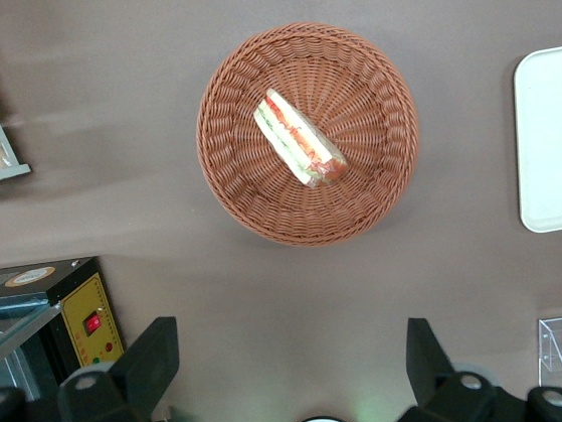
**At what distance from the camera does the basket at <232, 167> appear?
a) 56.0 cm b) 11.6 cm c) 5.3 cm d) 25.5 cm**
a) 56.0 cm

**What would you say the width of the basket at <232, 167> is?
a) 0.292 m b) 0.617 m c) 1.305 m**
a) 0.292 m

